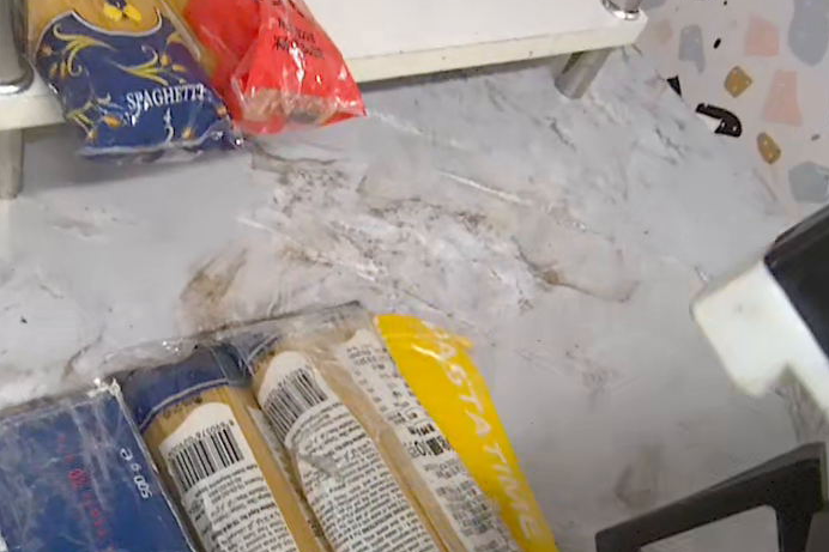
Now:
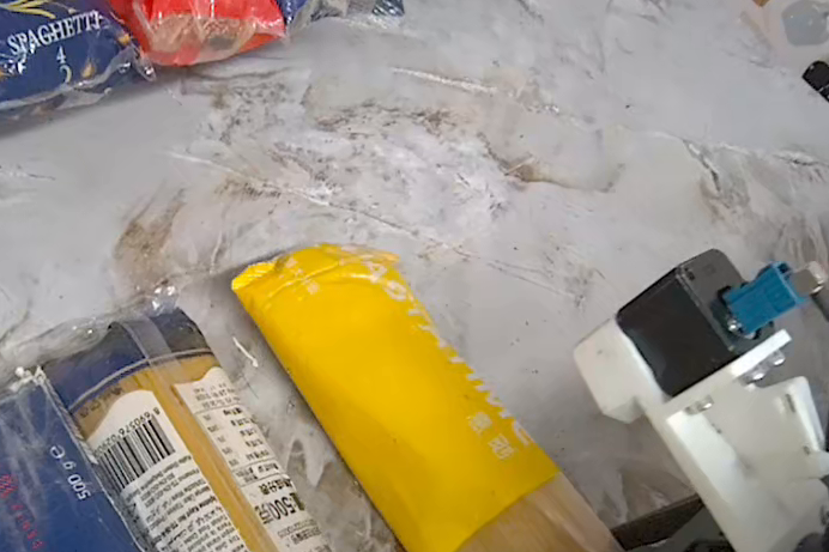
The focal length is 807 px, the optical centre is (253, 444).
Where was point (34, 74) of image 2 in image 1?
[143, 128]
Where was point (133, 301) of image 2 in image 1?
[198, 336]
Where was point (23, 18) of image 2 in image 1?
[140, 81]
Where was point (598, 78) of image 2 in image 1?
[621, 203]
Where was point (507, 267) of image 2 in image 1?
[531, 355]
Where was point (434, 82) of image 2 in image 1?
[475, 188]
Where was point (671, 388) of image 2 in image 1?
moved
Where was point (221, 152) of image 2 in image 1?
[282, 222]
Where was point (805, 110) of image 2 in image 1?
hidden
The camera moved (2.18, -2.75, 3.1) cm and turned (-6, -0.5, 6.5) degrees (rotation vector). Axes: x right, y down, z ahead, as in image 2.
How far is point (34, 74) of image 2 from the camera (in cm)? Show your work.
Same point in image 1: (143, 128)
Lens distortion: small, but non-square pixels can throw off triangulation
Estimated depth ~ 31.1 cm
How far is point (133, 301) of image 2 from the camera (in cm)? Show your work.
Same point in image 1: (198, 336)
Lens distortion: small, but non-square pixels can throw off triangulation
Estimated depth ~ 37.7 cm
